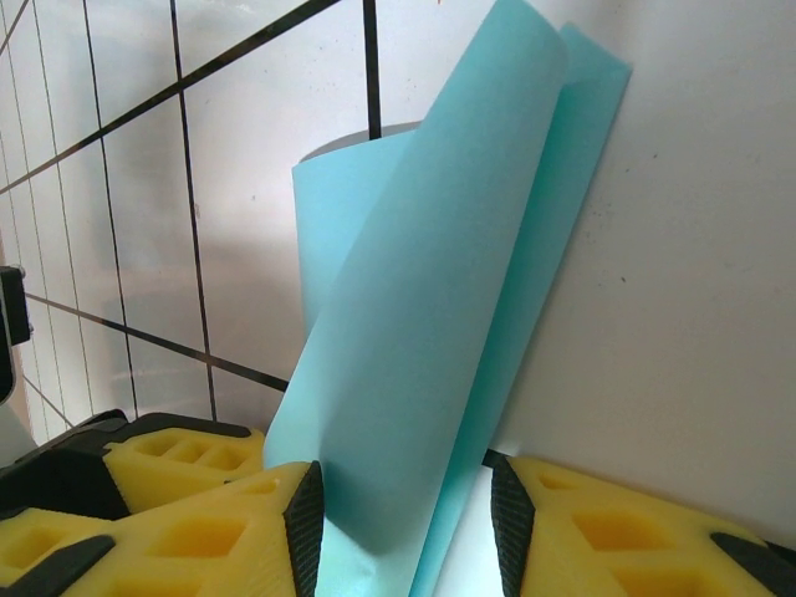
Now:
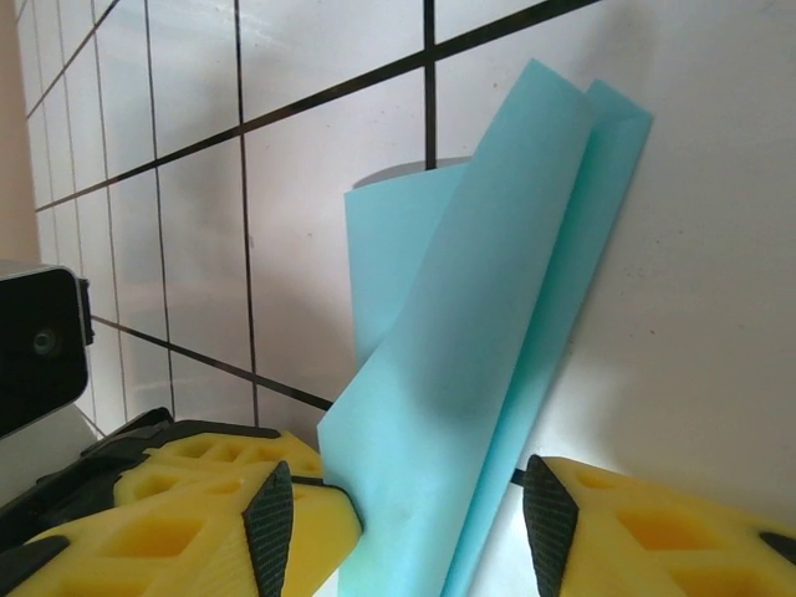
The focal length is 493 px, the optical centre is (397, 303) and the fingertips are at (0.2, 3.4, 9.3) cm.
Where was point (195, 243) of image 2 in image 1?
[144, 218]
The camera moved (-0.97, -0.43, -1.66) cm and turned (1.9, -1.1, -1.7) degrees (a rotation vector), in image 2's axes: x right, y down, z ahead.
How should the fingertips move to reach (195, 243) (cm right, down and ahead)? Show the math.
Match in image 1: (144, 218)
Lens distortion: small
With the camera's turn undone = (144, 218) rotated by (-1.9, 1.1, 1.7) degrees = (159, 228)
Parallax in x = 159 − 195 = -36 px
Pixels from centre = 159 − 397 = -238 px
Depth = (focal length × move right − pixels from centre × move ahead) ÷ parallax = (493 × (-0.97) − (-238) × (-1.66)) ÷ (-36) = (-478.21 − 395.08) ÷ (-36) = -873.29 ÷ (-36) = 24.3 cm
Right of the camera = (x − centre x) × depth ÷ focal length = (195 − 397) × 24.3 ÷ 493 = -10.0 cm
Down from the camera = (y − centre y) × depth ÷ focal length = (243 − 303) × 24.3 ÷ 493 = -3.0 cm
From the fingertips = (right, down, depth) − fingertips = (-10.0, -3.0, 24.3) − (0.2, 3.4, 9.3) = (-10.2, -6.4, 15.0) cm
Is that point where the fingertips would close? no
